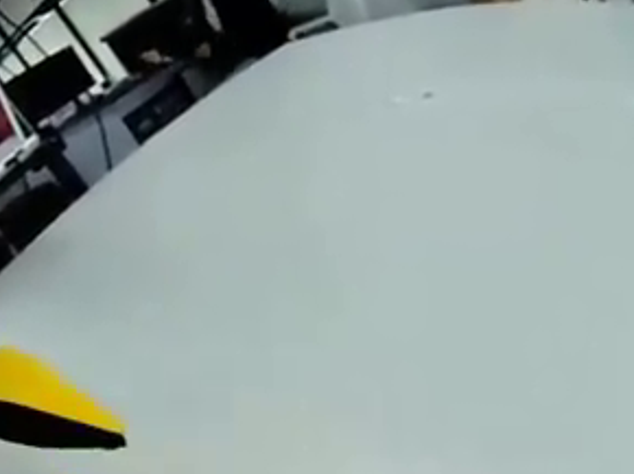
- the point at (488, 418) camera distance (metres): 0.15
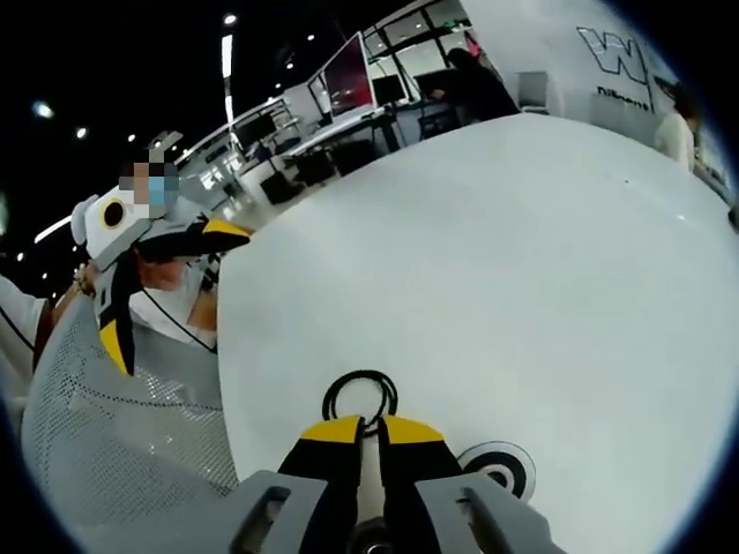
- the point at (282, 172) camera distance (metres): 2.69
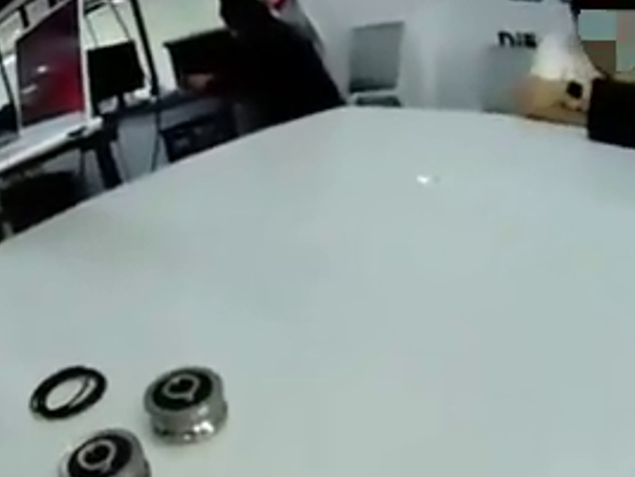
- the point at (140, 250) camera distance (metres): 0.45
